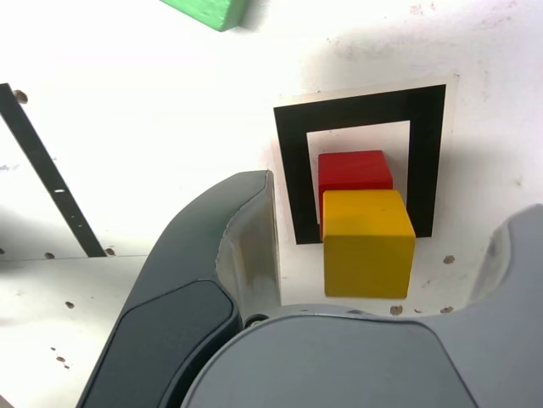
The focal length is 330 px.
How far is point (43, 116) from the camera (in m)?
0.225
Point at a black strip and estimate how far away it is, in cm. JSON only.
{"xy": [81, 231], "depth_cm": 28.0}
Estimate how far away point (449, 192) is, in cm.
21.6
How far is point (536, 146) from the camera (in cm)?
19.3
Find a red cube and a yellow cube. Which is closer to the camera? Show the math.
Red cube: pixel (349, 170), depth ~ 19.0 cm
Yellow cube: pixel (368, 234), depth ~ 14.6 cm
Comparison: 14.6 < 19.0
Answer: yellow cube
